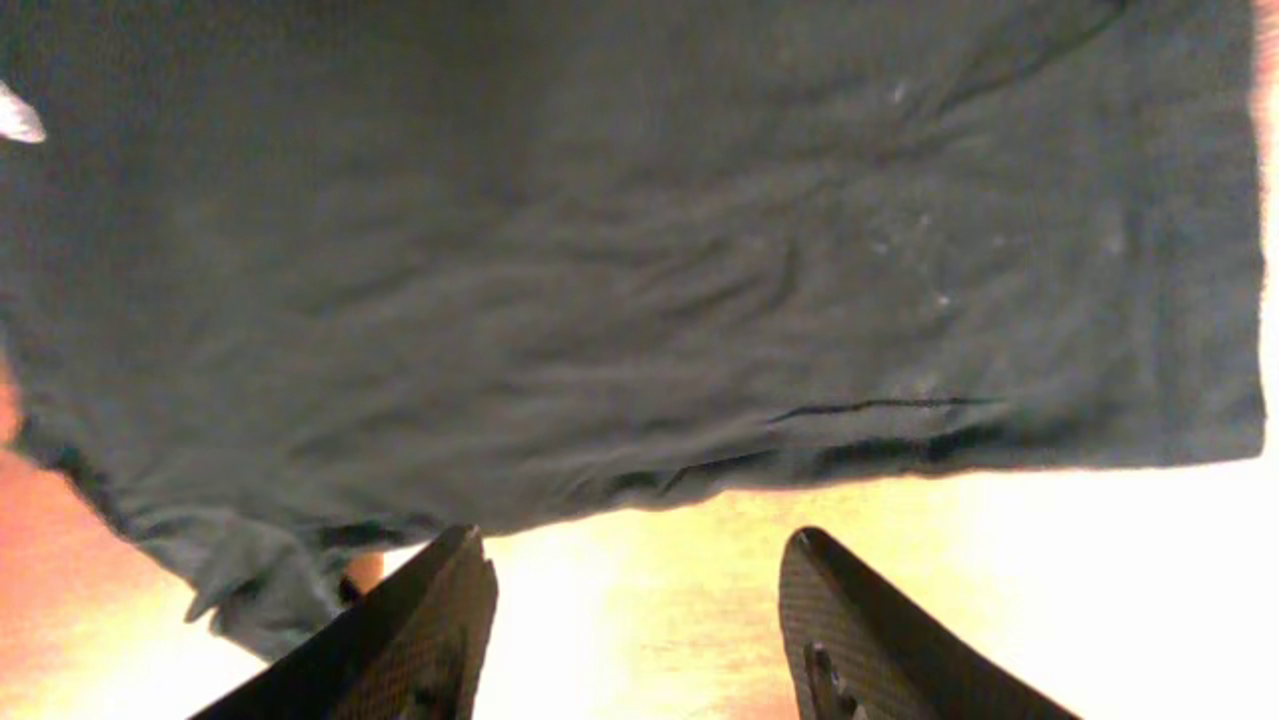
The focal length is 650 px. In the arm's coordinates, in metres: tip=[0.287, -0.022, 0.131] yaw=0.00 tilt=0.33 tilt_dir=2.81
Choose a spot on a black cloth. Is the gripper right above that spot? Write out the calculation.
Black cloth: pixel (504, 267)
Going straight down, the gripper lands at: (762, 334)
Offset right in the picture ~ -0.098 m
Offset up in the picture ~ 0.017 m
Picture right, in the arm's axes = (cos(yaw), sin(yaw)) = (cos(0.00), sin(0.00)) = (1.000, 0.000)
Picture up, in the arm's axes = (-sin(yaw), cos(yaw)) = (0.000, 1.000)
Move = offset right * picture right + offset up * picture up = -0.098 * (1.000, 0.000) + 0.017 * (0.000, 1.000) = (-0.098, 0.017) m
Target = tip + move = (0.287, -0.022) + (-0.098, 0.017) = (0.189, -0.005) m
Distance to move = sqrt((-0.098)**2 + 0.017**2) = 0.099 m
Lined up (within 0.02 m)? 0.099 >= 0.02, so no
